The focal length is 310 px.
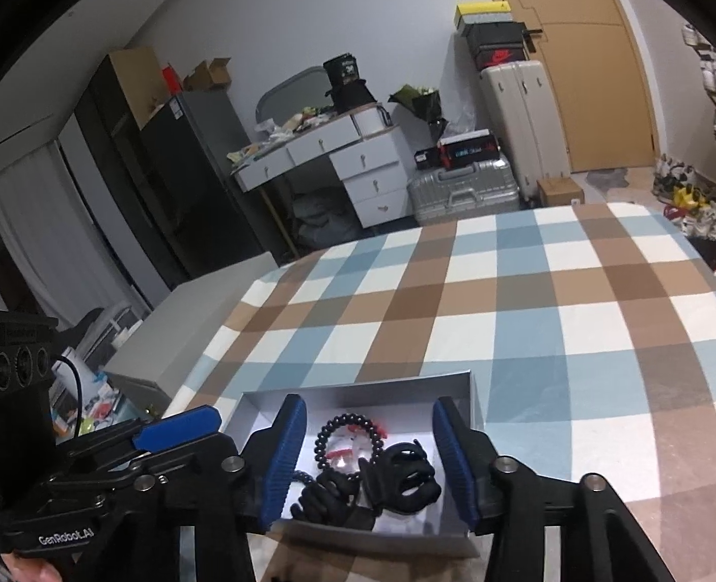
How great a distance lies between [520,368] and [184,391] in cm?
43.0

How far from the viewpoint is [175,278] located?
2.462 meters

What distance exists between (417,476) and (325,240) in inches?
71.47

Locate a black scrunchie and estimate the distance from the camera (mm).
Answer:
(331,504), 150 mm

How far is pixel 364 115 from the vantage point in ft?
4.610

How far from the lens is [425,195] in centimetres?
130.8

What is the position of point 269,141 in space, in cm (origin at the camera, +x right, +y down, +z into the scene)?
(-51.4, -87.4, 162.0)

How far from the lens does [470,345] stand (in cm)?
26.8

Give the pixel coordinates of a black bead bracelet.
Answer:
[344,420]

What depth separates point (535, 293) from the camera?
0.285 metres

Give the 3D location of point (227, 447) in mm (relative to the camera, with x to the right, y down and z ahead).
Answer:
(-61, 70, 122)

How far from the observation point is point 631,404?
0.146m

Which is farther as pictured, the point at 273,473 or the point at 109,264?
the point at 109,264

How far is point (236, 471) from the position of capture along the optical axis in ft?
0.220

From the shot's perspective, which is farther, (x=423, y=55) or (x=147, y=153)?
(x=147, y=153)

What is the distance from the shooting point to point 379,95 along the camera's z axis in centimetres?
168.4

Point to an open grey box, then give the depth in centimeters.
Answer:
[459, 382], 17.2 centimeters

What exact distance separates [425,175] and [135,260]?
8.823 ft

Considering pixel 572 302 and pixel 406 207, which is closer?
pixel 572 302

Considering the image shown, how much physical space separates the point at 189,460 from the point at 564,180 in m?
1.563
